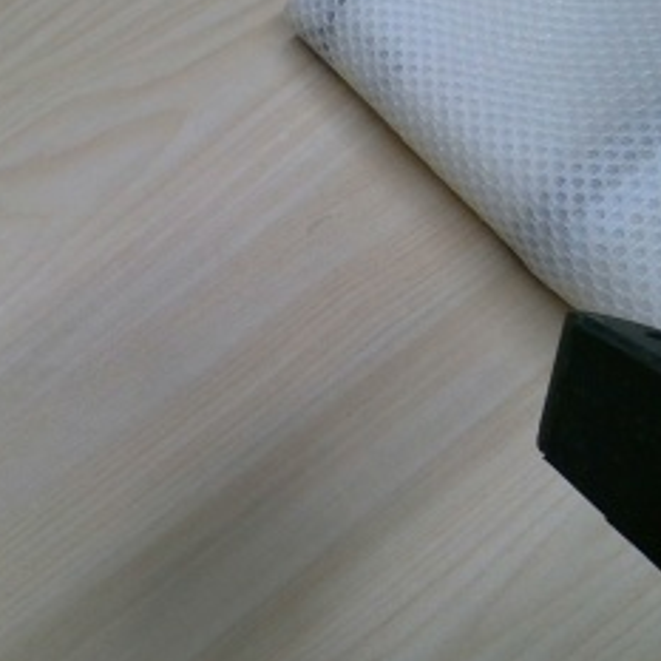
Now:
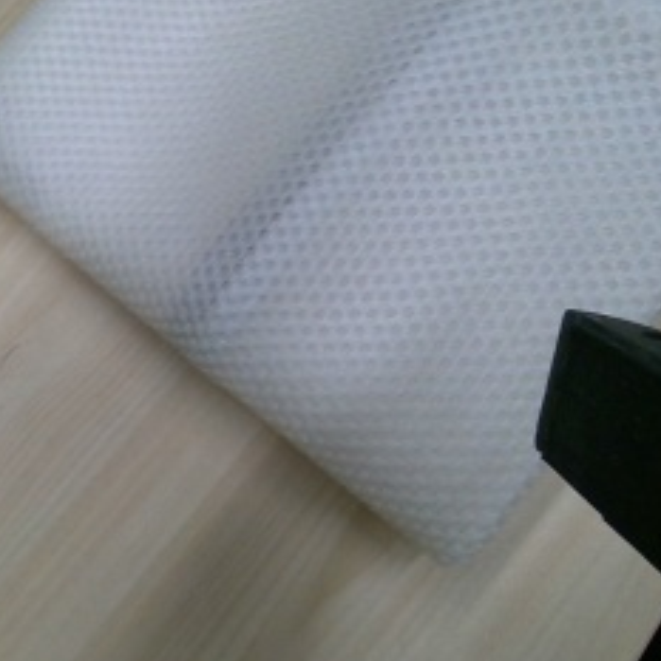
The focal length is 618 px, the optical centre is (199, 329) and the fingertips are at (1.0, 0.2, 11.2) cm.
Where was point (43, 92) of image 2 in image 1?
out of view
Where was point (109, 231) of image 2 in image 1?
[462, 129]
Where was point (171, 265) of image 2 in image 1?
[530, 171]
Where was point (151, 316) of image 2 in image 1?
[494, 216]
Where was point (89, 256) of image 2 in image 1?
[433, 149]
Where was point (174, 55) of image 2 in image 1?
out of view
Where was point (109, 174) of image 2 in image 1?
[473, 71]
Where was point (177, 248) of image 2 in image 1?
[540, 154]
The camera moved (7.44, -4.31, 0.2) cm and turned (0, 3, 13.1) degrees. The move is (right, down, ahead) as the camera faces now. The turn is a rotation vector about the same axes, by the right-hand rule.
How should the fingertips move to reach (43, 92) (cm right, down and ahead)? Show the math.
In image 1: out of view, so can't triangulate
Depth by eye ≈ 19.7 cm
Right of the camera = (x - centre x) * depth / focal length = (43 - 199) * 19.7 / 618 = -5.0 cm
Down from the camera = (y - centre y) * depth / focal length = (92 - 329) * 19.7 / 618 = -7.6 cm
Offset = (right, down, depth) - fingertips = (-5.0, -7.6, 19.7) - (1.0, 0.2, 11.2) = (-6.0, -7.8, 8.5) cm
If I closed now, would that point be between the fingertips? no
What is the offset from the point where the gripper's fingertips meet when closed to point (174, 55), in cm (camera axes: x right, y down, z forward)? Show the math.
In image 1: out of view, so can't triangulate
Depth by eye ≈ 19.9 cm
Right of the camera = (x - centre x) * depth / focal length = (174 - 199) * 19.9 / 618 = -0.8 cm
Down from the camera = (y - centre y) * depth / focal length = (55 - 329) * 19.9 / 618 = -8.8 cm
Offset = (right, down, depth) - fingertips = (-0.8, -8.8, 19.9) - (1.0, 0.2, 11.2) = (-1.8, -9.0, 8.7) cm
If I closed now, would that point be between the fingertips? no
